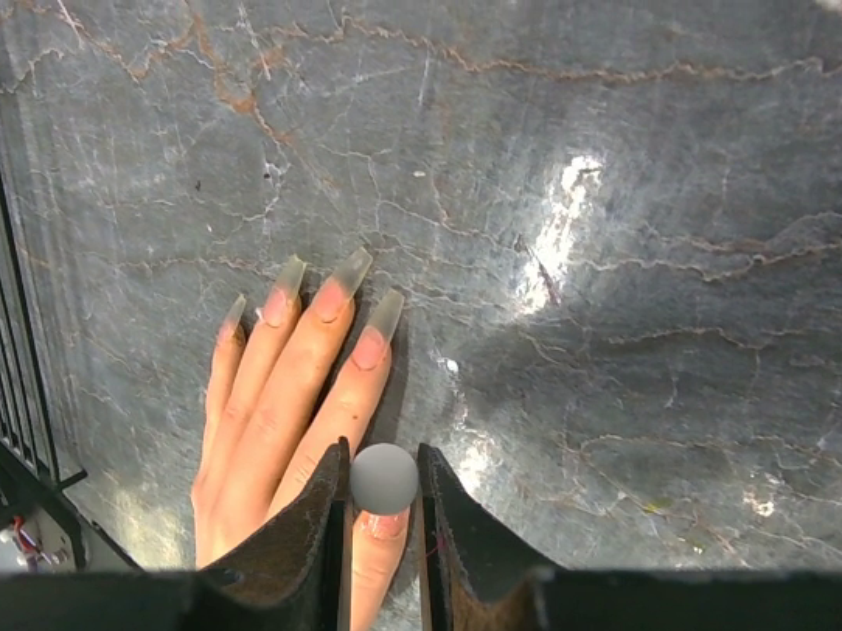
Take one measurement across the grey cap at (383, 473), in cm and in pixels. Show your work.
True size ~ 1.5 cm
Endpoints: (383, 443), (383, 513)
Apparent size = 513 - 443 = 70 px
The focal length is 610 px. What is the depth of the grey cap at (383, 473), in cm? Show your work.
Distance from the camera = focal length * true size / apparent size = 610 * 1.5 / 70 = 13.1 cm
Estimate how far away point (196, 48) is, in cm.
17.0
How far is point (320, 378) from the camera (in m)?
0.177
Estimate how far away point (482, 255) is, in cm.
14.2
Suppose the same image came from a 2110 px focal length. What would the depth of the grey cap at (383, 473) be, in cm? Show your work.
Distance from the camera = focal length * true size / apparent size = 2110 * 1.5 / 70 = 45.2 cm
